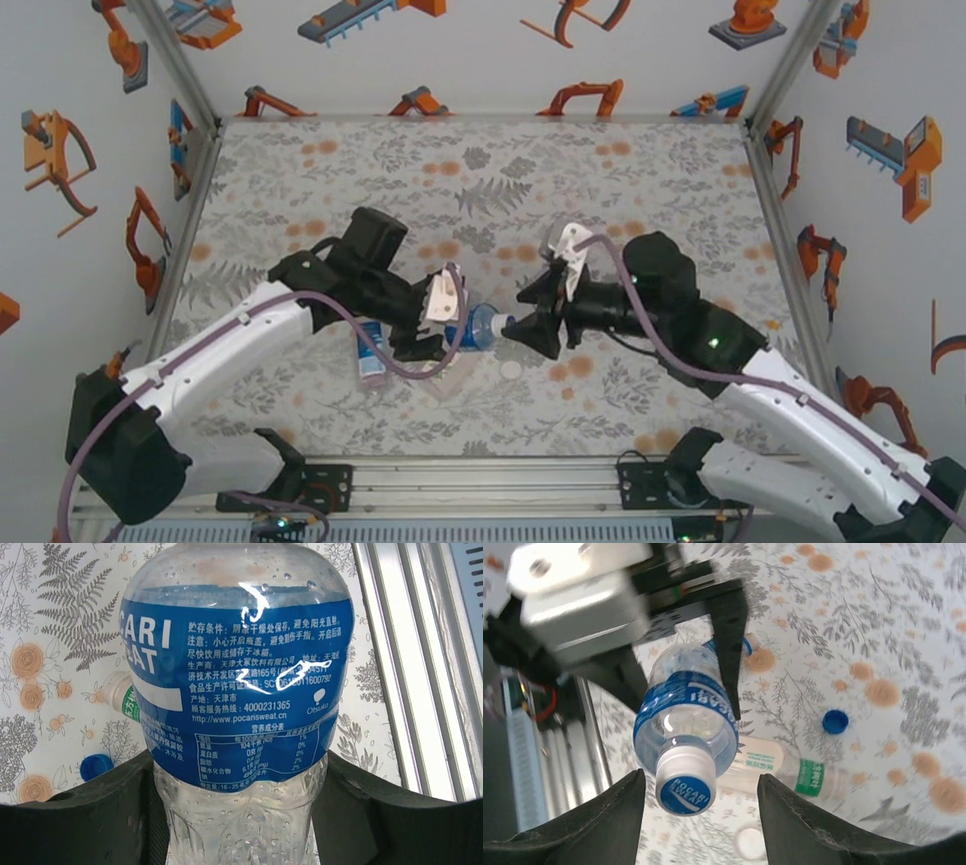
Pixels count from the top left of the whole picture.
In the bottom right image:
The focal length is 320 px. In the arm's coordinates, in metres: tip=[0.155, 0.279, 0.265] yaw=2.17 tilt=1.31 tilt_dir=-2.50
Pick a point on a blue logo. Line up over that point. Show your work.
Blue logo: pixel (685, 786)
Going straight down, the gripper lands at: (702, 781)
Gap right in the image ≈ -0.009 m
Gap up in the image ≈ -0.002 m
Image right, in the arm's axes = (cos(yaw), sin(yaw)) = (cos(2.17), sin(2.17)) = (-0.564, 0.826)
Image up, in the arm's axes = (-sin(yaw), cos(yaw)) = (-0.826, -0.564)
Move = gap right · image right + gap up · image up = -0.009 · (-0.564, 0.826) + (-0.002) · (-0.826, -0.564) = (0.007, -0.006) m
Goal = tip + move = (0.155, 0.279) + (0.007, -0.006) = (0.162, 0.273) m
Distance to move = √(0.007² + (-0.006)²) = 0.009 m
Lined up before moving (within 0.02 m)? 0.009 < 0.02, so yes
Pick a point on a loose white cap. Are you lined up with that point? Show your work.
Loose white cap: pixel (751, 843)
Going straight down, the gripper lands at: (702, 781)
Gap right in the image ≈ 0.021 m
Gap up in the image ≈ 0.004 m
Image right, in the arm's axes = (cos(yaw), sin(yaw)) = (cos(2.17), sin(2.17)) = (-0.564, 0.826)
Image up, in the arm's axes = (-sin(yaw), cos(yaw)) = (-0.826, -0.564)
Move = gap right · image right + gap up · image up = 0.021 · (-0.564, 0.826) + 0.004 · (-0.826, -0.564) = (-0.015, 0.015) m
Goal = tip + move = (0.155, 0.279) + (-0.015, 0.015) = (0.140, 0.294) m
Distance to move = √((-0.015)² + 0.015²) = 0.021 m
Lined up (within 0.02 m)? 0.021 ≥ 0.02, so no
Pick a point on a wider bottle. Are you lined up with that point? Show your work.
Wider bottle: pixel (769, 764)
Going straight down, the gripper lands at: (702, 781)
Gap right in the image ≈ 0.044 m
Gap up in the image ≈ 0.077 m
Image right, in the arm's axes = (cos(yaw), sin(yaw)) = (cos(2.17), sin(2.17)) = (-0.564, 0.826)
Image up, in the arm's axes = (-sin(yaw), cos(yaw)) = (-0.826, -0.564)
Move = gap right · image right + gap up · image up = 0.044 · (-0.564, 0.826) + 0.077 · (-0.826, -0.564) = (-0.088, -0.007) m
Goal = tip + move = (0.155, 0.279) + (-0.088, -0.007) = (0.067, 0.272) m
Distance to move = √((-0.088)² + (-0.007)²) = 0.088 m
Lined up (within 0.02 m)? 0.088 ≥ 0.02, so no
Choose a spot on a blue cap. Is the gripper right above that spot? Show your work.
Blue cap: pixel (836, 721)
Going straight down, the gripper lands at: (702, 781)
Gap right in the image ≈ 0.137 m
Gap up in the image ≈ 0.153 m
Image right, in the arm's axes = (cos(yaw), sin(yaw)) = (cos(2.17), sin(2.17)) = (-0.564, 0.826)
Image up, in the arm's axes = (-sin(yaw), cos(yaw)) = (-0.826, -0.564)
Move = gap right · image right + gap up · image up = 0.137 · (-0.564, 0.826) + 0.153 · (-0.826, -0.564) = (-0.204, 0.027) m
Goal = tip + move = (0.155, 0.279) + (-0.204, 0.027) = (-0.049, 0.306) m
Distance to move = √((-0.204)² + 0.027²) = 0.206 m
Lined up (within 0.02 m)? 0.206 ≥ 0.02, so no
